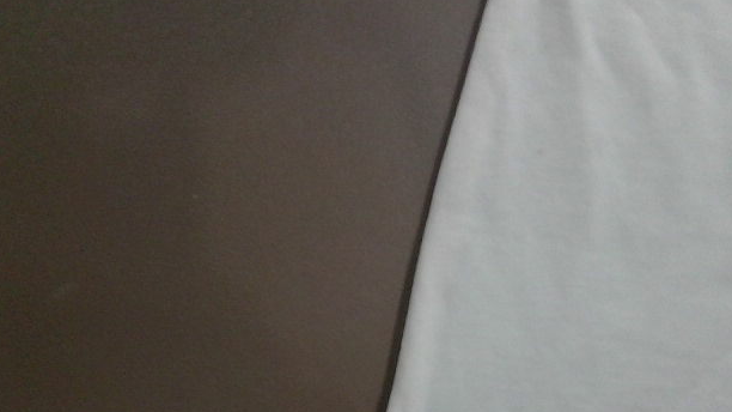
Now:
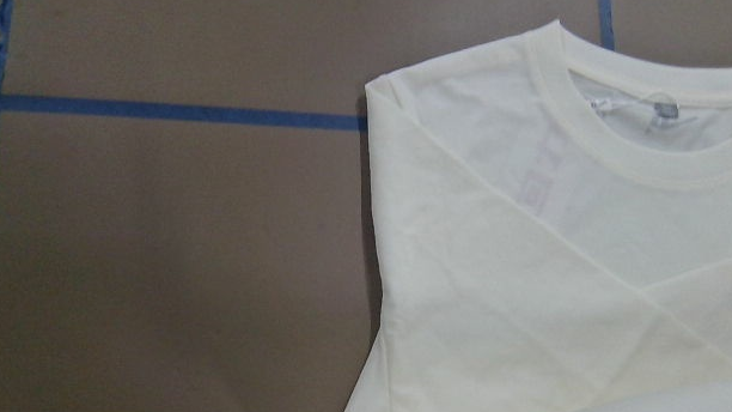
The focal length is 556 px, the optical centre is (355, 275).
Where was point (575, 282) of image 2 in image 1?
out of view
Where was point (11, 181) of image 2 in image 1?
out of view
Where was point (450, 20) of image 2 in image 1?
out of view
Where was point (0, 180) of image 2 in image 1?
out of view
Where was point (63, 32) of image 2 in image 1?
out of view
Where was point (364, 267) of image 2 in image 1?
out of view
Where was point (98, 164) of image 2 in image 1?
out of view
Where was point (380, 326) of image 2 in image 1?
out of view
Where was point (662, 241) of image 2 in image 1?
out of view
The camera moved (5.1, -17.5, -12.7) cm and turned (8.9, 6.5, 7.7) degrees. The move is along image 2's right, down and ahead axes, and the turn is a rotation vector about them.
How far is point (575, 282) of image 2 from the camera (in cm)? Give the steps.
Match in image 1: out of view, so can't triangulate
Estimated depth ≈ 35.9 cm
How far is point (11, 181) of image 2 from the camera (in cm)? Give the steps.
Match in image 1: out of view, so can't triangulate
Estimated depth ≈ 32.9 cm
